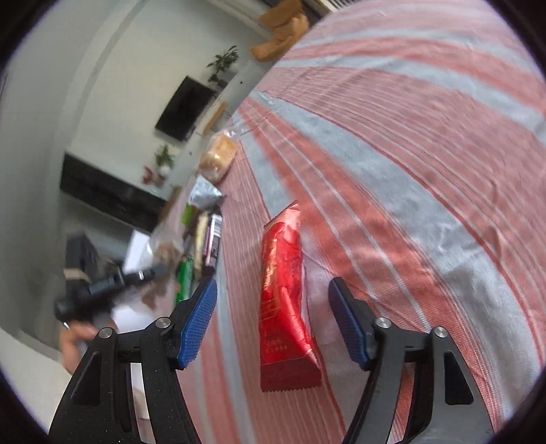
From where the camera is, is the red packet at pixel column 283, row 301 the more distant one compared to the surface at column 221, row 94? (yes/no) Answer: no
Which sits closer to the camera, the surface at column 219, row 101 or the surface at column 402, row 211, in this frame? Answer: Looks like the surface at column 402, row 211.
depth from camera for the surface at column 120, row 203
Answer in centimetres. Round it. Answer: The depth is 285 centimetres.
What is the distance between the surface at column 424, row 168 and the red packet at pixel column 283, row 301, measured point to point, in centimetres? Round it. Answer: Best guess: 12 centimetres.
